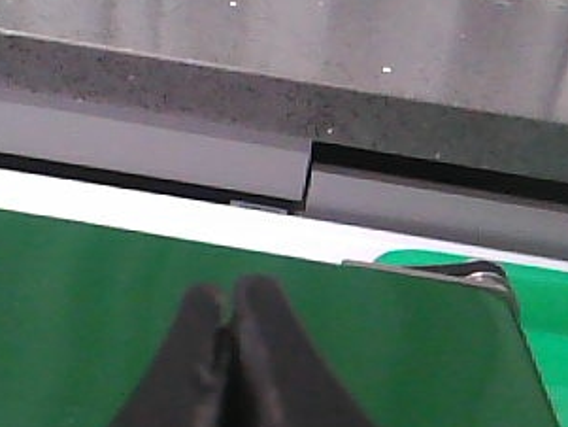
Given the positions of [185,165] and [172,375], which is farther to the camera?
[185,165]

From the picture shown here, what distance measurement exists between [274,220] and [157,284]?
0.733 ft

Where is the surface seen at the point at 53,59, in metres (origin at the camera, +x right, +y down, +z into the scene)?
(-0.144, -0.096, 0.568)

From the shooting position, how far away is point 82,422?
12.00 inches

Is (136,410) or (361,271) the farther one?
(361,271)

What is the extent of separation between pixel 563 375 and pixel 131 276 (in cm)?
24.1

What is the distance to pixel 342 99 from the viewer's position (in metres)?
0.575

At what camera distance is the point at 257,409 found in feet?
0.283

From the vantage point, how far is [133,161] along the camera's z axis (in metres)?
0.610

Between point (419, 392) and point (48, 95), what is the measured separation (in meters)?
0.335

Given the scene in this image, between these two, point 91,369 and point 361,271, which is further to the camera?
point 361,271

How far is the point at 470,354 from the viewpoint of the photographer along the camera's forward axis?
379 millimetres

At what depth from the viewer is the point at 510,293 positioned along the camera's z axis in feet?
1.407

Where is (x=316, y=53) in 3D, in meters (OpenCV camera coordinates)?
(0.022, -0.109, 0.630)

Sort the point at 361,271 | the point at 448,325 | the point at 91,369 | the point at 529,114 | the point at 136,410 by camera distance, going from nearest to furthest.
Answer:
the point at 136,410, the point at 91,369, the point at 448,325, the point at 361,271, the point at 529,114

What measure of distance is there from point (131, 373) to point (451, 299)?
0.151 meters

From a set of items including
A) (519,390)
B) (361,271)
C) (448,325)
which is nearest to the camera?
(519,390)

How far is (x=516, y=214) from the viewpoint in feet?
2.027

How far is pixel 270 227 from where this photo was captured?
59.2 cm

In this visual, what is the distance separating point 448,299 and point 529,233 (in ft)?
0.755

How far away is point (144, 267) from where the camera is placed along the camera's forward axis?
0.393 metres

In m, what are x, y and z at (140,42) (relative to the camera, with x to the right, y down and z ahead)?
(-0.092, -0.110, 0.588)

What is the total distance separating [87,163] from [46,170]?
0.097 ft
